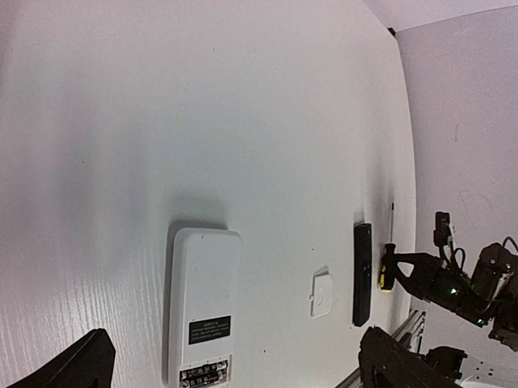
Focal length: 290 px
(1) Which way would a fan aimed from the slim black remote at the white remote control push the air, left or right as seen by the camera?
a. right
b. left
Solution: b
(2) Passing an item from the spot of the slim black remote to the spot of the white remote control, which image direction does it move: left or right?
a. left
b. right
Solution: a
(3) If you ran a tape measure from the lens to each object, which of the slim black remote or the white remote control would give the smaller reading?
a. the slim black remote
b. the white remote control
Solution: b
